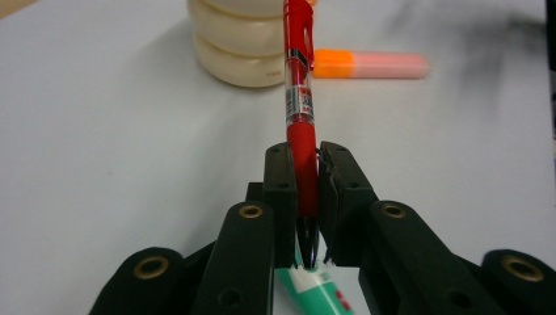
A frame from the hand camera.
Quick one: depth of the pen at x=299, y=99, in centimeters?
The depth is 10.2 cm.

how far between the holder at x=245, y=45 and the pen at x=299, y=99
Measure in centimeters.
Approximately 12.4 cm.

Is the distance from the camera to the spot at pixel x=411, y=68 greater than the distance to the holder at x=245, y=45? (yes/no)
yes

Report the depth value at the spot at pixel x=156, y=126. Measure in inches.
Maybe 8.6 in.

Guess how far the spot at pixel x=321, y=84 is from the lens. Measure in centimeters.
It's 26.1 cm away.

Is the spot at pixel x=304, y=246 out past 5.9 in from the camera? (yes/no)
no

